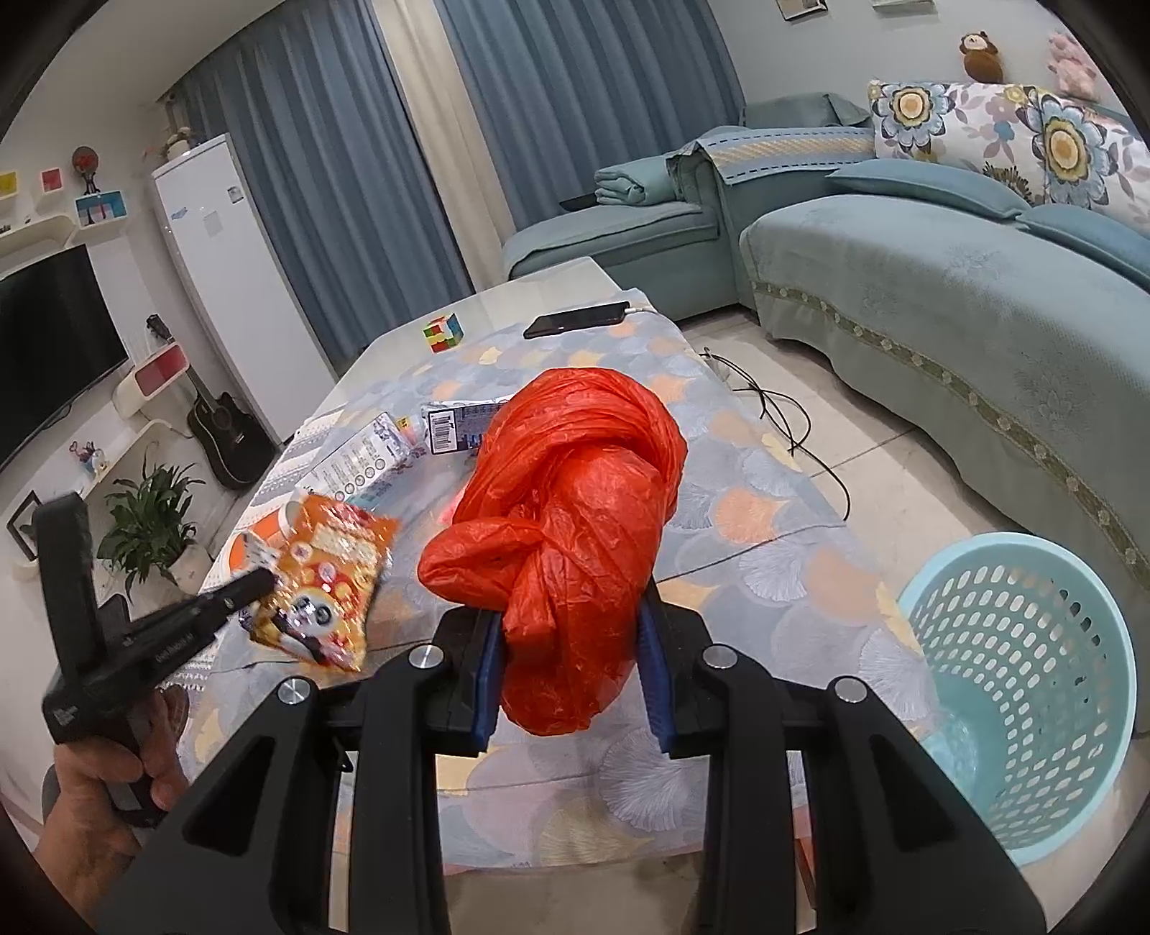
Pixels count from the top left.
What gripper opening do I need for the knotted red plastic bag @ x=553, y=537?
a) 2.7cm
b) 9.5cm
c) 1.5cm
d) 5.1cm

d

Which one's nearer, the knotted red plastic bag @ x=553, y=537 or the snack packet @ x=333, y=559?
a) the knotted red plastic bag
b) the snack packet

a

